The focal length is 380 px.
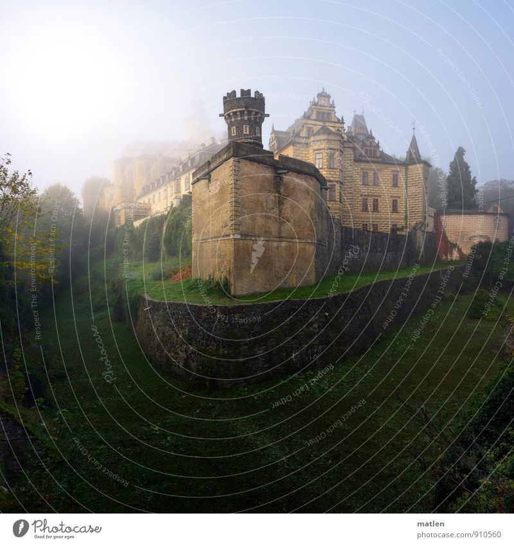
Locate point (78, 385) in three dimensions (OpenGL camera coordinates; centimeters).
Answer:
(-791, -502, -1688)

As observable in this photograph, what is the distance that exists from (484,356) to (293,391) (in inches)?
413

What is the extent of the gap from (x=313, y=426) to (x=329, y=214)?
16.8 metres

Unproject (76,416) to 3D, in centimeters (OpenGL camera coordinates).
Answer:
(-656, -522, -1379)

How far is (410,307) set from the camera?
26297 millimetres

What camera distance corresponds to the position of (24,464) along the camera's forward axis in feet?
31.9

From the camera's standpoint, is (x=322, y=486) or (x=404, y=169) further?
(x=404, y=169)

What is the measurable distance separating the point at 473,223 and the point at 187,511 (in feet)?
149

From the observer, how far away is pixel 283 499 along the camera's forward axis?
31.0 ft

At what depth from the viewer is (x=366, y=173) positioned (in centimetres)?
4456

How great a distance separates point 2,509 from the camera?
8.01 m

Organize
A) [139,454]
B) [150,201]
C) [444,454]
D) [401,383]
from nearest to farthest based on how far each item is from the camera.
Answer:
[444,454], [139,454], [401,383], [150,201]

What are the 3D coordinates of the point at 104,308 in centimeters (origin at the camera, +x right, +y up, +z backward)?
(-1236, -291, -3080)

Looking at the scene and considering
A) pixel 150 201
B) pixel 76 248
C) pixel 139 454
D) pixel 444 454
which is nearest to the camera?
pixel 444 454

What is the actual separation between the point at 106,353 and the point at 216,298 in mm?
7605

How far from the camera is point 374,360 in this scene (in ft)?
61.4

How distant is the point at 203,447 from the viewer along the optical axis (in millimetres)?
11812

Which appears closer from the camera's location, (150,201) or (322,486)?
(322,486)

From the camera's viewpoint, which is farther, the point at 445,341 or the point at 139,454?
the point at 445,341

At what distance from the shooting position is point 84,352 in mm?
21516

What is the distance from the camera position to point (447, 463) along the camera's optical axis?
339 inches

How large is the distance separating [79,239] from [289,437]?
3689 centimetres

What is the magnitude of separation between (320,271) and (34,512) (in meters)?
18.8
